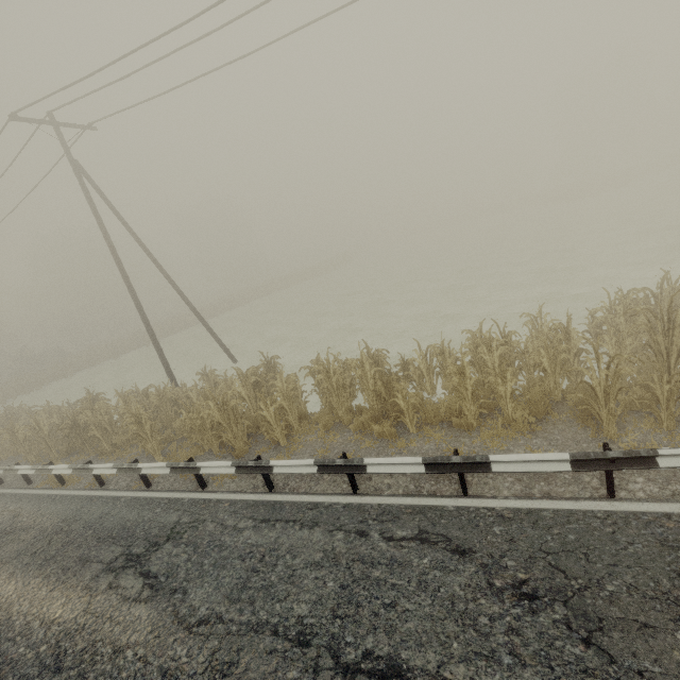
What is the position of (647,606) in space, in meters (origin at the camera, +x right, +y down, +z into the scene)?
(3.17, 2.74, 3.51)

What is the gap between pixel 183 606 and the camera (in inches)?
201

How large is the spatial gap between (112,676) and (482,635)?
4727 millimetres

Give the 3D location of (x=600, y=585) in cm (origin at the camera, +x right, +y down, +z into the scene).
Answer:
(291, 275, 380)

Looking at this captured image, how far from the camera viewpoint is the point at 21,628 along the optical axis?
18.4 feet

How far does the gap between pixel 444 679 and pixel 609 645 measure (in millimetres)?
1630

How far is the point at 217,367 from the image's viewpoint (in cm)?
2161

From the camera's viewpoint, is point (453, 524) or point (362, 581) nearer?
point (362, 581)

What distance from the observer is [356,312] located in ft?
78.5

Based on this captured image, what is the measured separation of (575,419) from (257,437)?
7.83 metres

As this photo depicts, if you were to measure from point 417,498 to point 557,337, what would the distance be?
5.07 meters

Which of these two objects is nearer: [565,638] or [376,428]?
[565,638]

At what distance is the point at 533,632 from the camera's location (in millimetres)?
3566

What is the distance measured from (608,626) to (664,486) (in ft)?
8.31

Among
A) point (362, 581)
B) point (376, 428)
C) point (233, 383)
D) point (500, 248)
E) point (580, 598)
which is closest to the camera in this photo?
point (580, 598)

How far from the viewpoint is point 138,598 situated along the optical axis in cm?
547

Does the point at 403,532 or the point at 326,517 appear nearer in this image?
the point at 403,532

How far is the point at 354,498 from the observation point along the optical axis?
20.5 feet

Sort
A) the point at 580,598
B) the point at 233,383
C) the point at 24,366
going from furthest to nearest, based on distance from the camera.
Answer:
the point at 24,366 > the point at 233,383 > the point at 580,598

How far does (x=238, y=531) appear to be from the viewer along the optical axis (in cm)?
627
